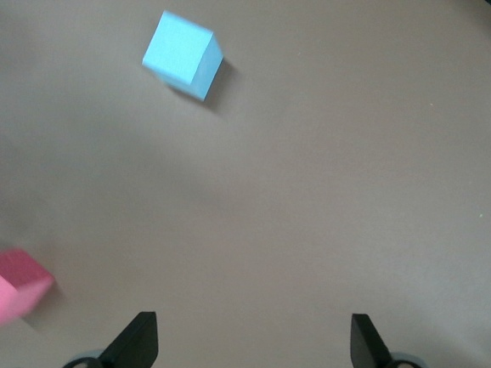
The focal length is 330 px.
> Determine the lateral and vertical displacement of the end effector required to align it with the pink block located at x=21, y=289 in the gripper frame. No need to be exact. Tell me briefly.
Move the gripper 283 millimeters left and 51 millimeters down.
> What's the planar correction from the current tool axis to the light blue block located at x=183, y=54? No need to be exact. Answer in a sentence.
Depth aside, aligning with the light blue block located at x=183, y=54 needs a move of 88 millimeters left and 209 millimeters up.
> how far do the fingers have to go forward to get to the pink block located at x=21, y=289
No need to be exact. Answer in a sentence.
Only counting the approach direction, the pink block located at x=21, y=289 is forward of the fingertip plane by 210 millimeters.
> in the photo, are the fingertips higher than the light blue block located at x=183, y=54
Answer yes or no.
No.
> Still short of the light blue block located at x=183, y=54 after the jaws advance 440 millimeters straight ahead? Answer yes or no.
no
